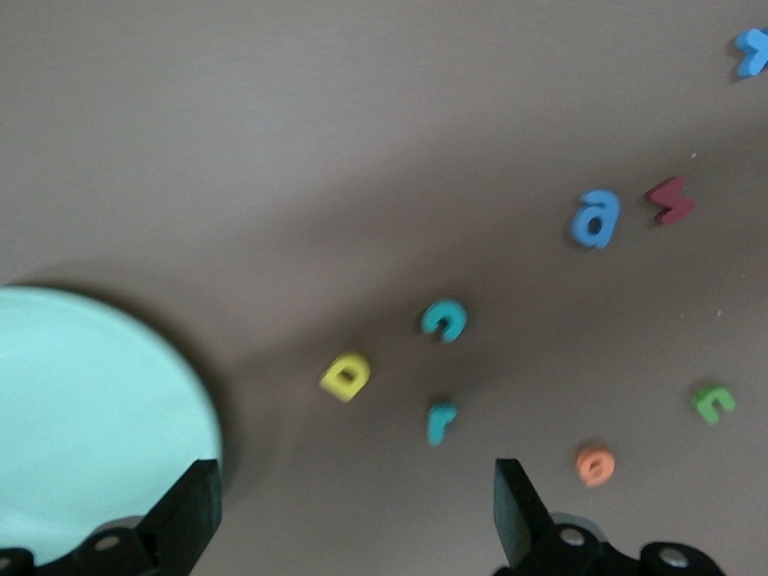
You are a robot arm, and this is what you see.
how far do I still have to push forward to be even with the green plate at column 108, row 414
Around 119 mm
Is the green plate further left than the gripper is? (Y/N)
Y
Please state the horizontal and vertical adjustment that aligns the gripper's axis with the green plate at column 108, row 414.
163 mm left and 23 mm down
